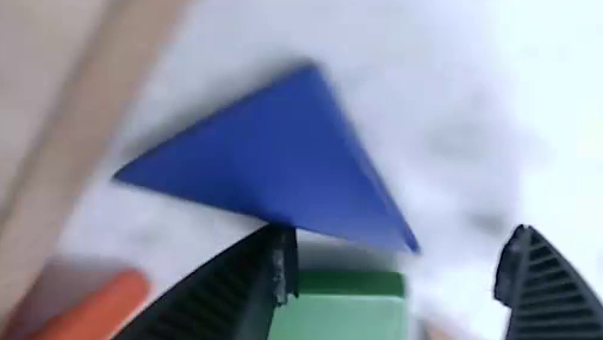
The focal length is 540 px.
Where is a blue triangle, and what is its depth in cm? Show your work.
Pixel: (274, 162)
Edge pixels: (264, 220), (306, 64)
Span in the image = sqrt((306 - 264)**2 + (220 - 64)**2) = 162 px
Actual span ~ 3.7 cm
Distance from the camera = focal length * actual span / span in the image = 540 * 3.7 / 162 = 12.3 cm
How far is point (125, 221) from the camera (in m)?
0.13
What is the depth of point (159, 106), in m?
0.12
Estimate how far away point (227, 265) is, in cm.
10.7
